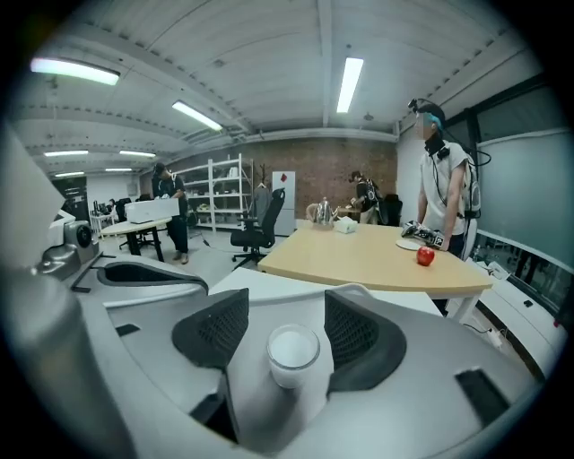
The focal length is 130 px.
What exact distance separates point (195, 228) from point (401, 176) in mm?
6022

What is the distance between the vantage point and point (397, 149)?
2568mm

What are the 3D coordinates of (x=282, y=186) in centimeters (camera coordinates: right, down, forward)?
(-8.9, -88.8, 293.9)

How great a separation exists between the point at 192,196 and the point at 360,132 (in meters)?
4.82

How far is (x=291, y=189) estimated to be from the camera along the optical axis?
2.93 metres

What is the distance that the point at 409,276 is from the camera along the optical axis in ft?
1.20

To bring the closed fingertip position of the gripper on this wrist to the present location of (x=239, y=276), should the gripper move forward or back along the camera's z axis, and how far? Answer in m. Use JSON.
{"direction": "forward", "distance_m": 0.286}

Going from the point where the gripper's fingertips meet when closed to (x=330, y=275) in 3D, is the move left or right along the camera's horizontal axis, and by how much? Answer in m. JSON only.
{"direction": "right", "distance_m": 0.148}

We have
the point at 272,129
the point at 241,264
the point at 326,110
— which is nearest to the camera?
the point at 241,264

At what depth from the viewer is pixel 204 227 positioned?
4.06 metres

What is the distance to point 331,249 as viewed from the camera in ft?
2.05

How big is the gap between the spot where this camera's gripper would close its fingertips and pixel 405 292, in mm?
420

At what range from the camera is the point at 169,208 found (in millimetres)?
1516

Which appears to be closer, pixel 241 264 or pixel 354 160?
pixel 241 264

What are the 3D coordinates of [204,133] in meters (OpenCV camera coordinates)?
(-2.179, -2.443, 2.825)

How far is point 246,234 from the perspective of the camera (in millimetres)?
1770

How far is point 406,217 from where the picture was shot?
2424mm

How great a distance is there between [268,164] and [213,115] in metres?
1.84

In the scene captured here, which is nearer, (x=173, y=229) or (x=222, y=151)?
(x=173, y=229)

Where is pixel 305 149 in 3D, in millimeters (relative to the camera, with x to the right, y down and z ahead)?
(474, -1972, 3198)

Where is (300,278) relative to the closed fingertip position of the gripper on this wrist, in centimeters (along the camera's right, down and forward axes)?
(5.0, 12.0, 32.3)

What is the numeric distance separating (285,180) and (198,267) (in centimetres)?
236.7

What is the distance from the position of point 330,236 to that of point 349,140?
3.29 metres

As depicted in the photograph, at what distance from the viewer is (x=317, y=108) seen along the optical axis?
2.27m

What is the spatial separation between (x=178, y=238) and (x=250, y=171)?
2.55 metres

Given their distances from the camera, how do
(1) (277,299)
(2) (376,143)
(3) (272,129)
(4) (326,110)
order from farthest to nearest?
(3) (272,129), (2) (376,143), (4) (326,110), (1) (277,299)

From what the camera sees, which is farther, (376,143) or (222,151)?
(222,151)
